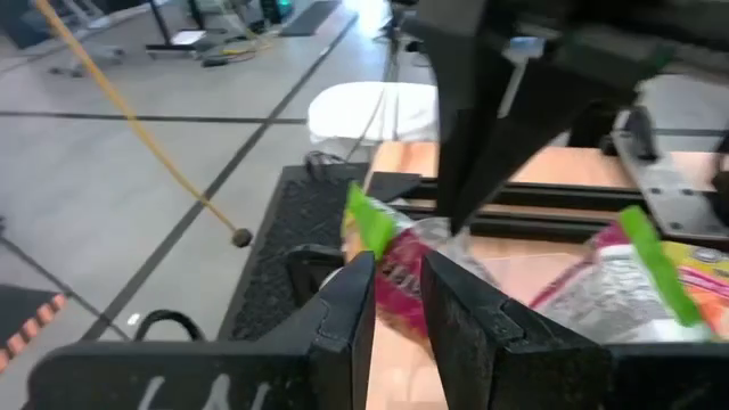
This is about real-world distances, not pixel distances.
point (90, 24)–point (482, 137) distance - 4.9 m
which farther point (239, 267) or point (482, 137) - point (239, 267)
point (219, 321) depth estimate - 1.3 m
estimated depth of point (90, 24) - 3.7 m
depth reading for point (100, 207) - 1.9 m
